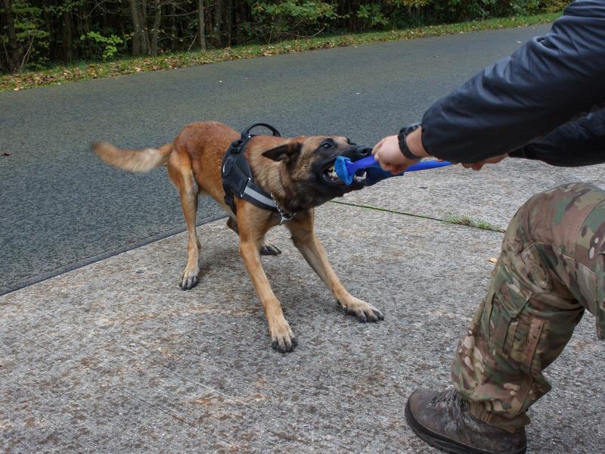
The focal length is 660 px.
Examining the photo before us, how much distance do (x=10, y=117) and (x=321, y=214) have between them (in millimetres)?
5106

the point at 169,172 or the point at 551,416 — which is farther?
the point at 169,172

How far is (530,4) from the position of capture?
2678 cm

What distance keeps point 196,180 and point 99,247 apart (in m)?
0.76

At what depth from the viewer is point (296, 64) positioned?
12078 millimetres

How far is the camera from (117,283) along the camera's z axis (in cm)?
373

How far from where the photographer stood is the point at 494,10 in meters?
25.5

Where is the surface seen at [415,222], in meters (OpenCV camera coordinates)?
(0.77, -0.03, 4.49)

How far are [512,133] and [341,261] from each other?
91.3 inches

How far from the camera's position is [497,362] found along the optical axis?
2.08 m

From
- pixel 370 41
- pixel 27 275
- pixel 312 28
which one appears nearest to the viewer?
pixel 27 275

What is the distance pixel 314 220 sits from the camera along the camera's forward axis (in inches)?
183

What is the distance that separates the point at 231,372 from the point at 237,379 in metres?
0.06

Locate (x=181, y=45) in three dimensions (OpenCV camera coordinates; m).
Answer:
(-3.35, -5.04, 18.35)

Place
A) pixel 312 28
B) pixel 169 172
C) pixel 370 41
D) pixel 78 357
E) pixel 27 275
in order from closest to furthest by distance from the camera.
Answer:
pixel 78 357
pixel 27 275
pixel 169 172
pixel 370 41
pixel 312 28

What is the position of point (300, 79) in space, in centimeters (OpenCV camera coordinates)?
(-3, -235, 1052)

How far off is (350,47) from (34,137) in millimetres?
9558

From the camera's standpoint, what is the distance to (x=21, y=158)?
637 cm

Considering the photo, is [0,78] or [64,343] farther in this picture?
[0,78]

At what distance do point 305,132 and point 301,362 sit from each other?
14.6ft

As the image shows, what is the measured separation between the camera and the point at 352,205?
489 centimetres

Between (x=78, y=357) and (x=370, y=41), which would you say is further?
(x=370, y=41)

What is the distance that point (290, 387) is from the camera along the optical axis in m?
2.77
